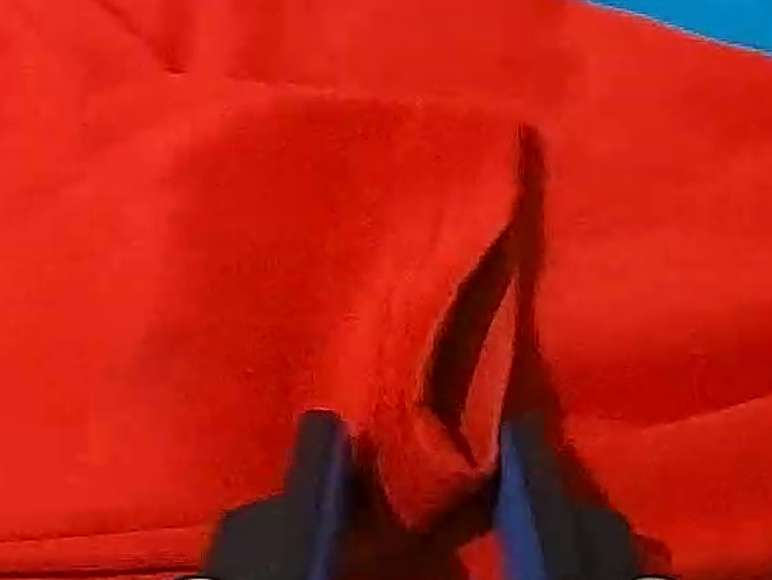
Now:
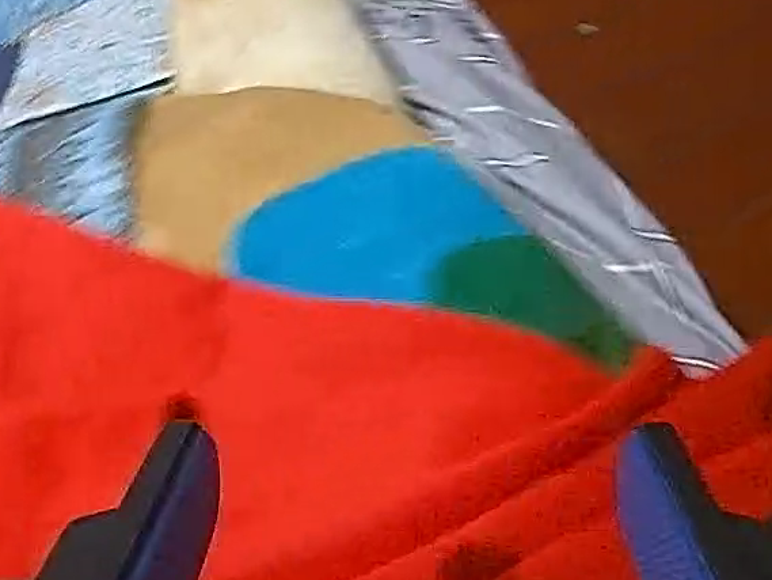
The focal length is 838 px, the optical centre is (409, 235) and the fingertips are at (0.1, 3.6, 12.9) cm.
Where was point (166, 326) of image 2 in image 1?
[488, 31]
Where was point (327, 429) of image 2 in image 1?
[717, 189]
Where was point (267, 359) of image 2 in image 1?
[633, 94]
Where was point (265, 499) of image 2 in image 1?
[639, 257]
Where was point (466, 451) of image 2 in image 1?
out of view
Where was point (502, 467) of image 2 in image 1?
out of view
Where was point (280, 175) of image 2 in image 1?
out of view
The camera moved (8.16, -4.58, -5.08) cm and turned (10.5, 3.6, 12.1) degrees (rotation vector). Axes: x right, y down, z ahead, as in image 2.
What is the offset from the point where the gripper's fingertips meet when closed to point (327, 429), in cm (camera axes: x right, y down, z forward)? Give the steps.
Same point in image 1: (717, 189)
Lens distortion: small
With the camera's turn undone = (717, 189) rotated by (-10.5, -3.6, -12.1) degrees = (659, 284)
Parallax in x = 659 - 327 = 332 px
Pixels from centre = 659 - 409 = 250 px
Depth = (focal length * move right - pixels from centre * move ahead) / parallax = (838 * 8.16 - 250 * (-5.08)) / 332 = (6838.08 - (-1270)) / 332 = 8108.08 / 332 = 24.4 cm
Right of the camera ≈ -2.4 cm
Down from the camera ≈ 5.8 cm
From the fingertips = (right, down, depth) - fingertips = (-2.4, 5.8, 24.4) - (0.1, 3.6, 12.9) = (-2.5, 2.2, 11.5) cm
Between the fingers? no
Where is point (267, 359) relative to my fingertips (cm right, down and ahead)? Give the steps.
Same point in image 1: (633, 94)
Lens distortion: small
With the camera's turn undone = (633, 94) rotated by (-10.5, -3.6, -12.1) degrees = (557, 212)
Parallax in x = 557 - 267 = 290 px
Pixels from centre = 557 - 409 = 148 px
Depth = (focal length * move right - pixels from centre * move ahead) / parallax = (838 * 8.16 - 148 * (-5.08)) / 290 = (6838.08 - (-751.84)) / 290 = 7589.92 / 290 = 26.2 cm
Right of the camera = (x - centre x) * depth / focal length = (267 - 409) * 26.2 / 838 = -4.4 cm
Down from the camera = (y - centre y) * depth / focal length = (359 - 235) * 26.2 / 838 = 3.9 cm
From the fingertips = (right, down, depth) - fingertips = (-4.4, 3.9, 26.2) - (0.1, 3.6, 12.9) = (-4.5, 0.3, 13.3) cm
Between the fingers? no
